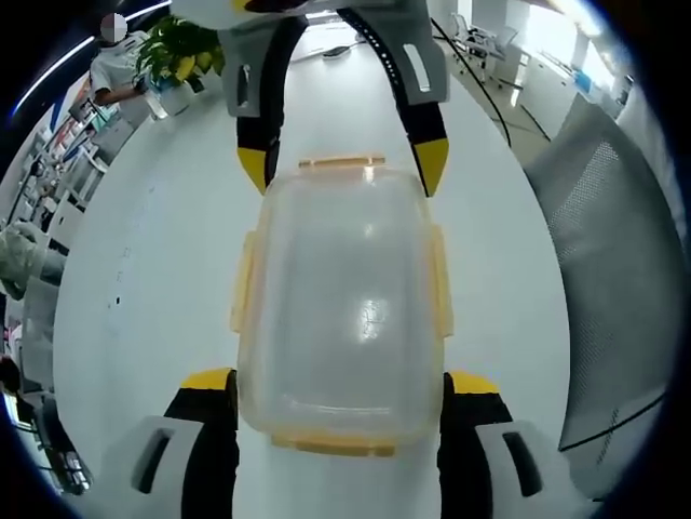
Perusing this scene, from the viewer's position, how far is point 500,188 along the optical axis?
0.213 metres

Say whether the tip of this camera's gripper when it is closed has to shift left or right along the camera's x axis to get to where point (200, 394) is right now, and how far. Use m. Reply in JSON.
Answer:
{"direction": "left", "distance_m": 0.056}

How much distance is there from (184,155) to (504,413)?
0.524 metres

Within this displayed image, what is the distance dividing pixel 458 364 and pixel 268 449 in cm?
17.8

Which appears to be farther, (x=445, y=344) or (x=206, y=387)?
(x=445, y=344)

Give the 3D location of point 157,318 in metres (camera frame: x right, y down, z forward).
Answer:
(-0.222, 0.061, 0.202)

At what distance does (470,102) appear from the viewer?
290 mm

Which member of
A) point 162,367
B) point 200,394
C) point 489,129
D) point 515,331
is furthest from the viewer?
point 489,129

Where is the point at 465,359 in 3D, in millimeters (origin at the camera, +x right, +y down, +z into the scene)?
(102, 76, 158)

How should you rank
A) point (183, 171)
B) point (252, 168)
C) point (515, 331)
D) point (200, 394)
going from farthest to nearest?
point (183, 171) > point (515, 331) > point (252, 168) > point (200, 394)

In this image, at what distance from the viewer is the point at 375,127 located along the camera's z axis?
26.9 centimetres

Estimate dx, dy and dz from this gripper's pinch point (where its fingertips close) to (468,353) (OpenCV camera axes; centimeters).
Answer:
(10.7, 2.0, 3.5)

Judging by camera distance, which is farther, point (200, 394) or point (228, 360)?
point (228, 360)

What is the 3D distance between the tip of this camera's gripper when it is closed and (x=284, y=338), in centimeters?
4.6

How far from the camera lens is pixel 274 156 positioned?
5.31 inches

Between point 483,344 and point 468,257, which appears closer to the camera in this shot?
point 483,344

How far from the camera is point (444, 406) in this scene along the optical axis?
0.252 feet

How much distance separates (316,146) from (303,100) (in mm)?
161

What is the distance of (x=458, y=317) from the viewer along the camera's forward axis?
6.75 inches

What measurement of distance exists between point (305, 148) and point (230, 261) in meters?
0.169

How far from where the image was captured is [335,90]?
0.330 meters

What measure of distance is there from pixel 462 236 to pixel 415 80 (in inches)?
6.13

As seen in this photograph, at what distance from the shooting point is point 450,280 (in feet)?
0.603

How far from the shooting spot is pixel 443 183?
22.2 cm

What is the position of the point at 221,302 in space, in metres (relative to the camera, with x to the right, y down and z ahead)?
(-0.118, 0.034, 0.200)

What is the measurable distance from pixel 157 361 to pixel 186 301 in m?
0.088

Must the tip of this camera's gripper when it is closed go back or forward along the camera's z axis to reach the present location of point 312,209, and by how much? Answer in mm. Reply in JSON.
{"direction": "forward", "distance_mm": 59}
